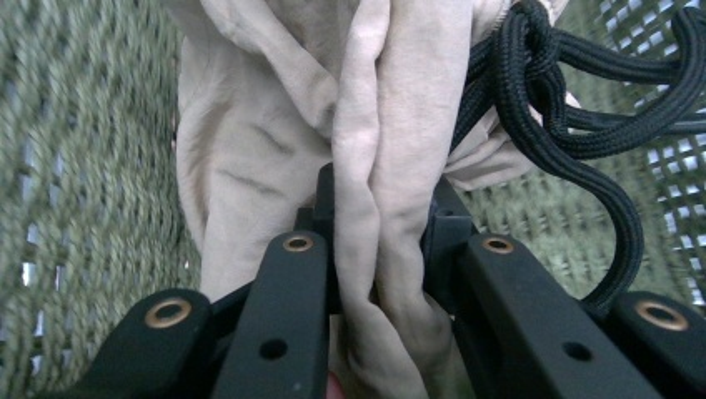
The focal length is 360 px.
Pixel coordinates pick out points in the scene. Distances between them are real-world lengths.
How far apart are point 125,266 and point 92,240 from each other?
0.020m

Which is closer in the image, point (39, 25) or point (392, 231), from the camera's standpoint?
point (392, 231)

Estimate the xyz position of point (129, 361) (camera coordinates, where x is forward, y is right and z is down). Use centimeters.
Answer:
(5.0, -3.1, 2.3)

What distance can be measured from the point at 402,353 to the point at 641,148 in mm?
197

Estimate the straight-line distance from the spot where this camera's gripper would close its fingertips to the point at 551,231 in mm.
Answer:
121

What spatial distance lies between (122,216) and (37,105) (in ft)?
0.159

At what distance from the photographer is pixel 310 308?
6.0 centimetres

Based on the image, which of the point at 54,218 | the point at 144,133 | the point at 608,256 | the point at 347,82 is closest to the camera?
the point at 347,82

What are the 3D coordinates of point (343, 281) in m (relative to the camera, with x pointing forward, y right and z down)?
(0.076, -0.002, 0.017)

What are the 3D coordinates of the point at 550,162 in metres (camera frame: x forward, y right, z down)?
(0.090, 0.049, -0.009)

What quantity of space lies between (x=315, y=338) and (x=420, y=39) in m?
0.062

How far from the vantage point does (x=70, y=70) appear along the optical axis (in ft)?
0.402

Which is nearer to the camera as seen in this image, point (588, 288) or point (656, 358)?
point (656, 358)

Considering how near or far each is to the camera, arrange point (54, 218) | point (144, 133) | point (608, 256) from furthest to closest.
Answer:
1. point (608, 256)
2. point (144, 133)
3. point (54, 218)

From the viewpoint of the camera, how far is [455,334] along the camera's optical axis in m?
0.082

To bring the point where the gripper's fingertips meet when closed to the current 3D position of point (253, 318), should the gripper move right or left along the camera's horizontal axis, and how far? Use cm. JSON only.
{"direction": "left", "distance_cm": 2.6}

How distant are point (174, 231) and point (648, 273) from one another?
23.8cm

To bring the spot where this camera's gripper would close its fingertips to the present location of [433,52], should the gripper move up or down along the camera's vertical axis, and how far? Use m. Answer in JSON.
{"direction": "up", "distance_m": 0.033}

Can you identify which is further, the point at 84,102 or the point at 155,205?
the point at 155,205

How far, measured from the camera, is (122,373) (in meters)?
0.048

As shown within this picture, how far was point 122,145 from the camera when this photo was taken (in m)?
0.145

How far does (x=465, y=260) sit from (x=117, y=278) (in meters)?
0.125

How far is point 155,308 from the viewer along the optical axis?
6.0 centimetres

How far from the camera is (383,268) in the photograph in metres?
0.080

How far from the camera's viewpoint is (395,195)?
7.9cm

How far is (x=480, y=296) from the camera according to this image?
0.069 meters

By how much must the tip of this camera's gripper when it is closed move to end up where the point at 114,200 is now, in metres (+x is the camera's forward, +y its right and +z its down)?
(0.024, -0.100, -0.002)
